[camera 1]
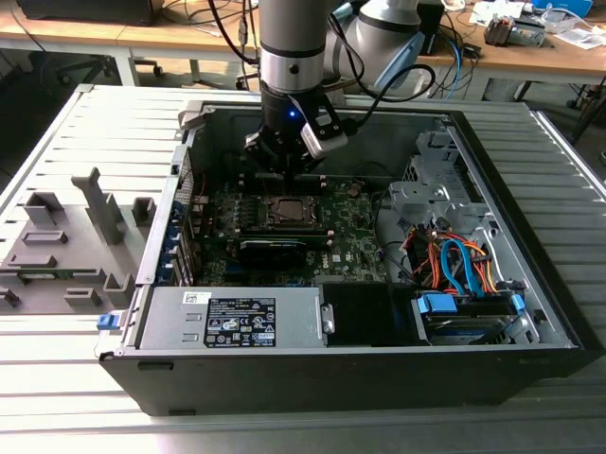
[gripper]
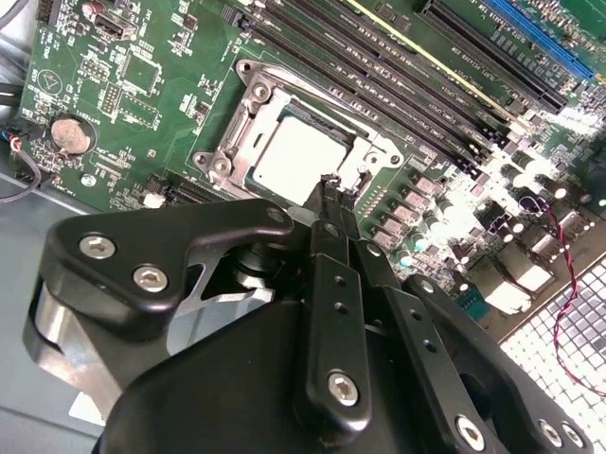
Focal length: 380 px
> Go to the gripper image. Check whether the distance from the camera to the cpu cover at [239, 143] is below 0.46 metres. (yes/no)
Yes.
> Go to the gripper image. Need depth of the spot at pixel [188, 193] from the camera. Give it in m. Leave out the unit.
0.219
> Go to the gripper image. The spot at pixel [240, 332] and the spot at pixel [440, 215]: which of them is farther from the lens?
spot at pixel [440, 215]
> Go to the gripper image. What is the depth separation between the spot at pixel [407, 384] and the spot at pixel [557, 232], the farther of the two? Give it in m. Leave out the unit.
0.140
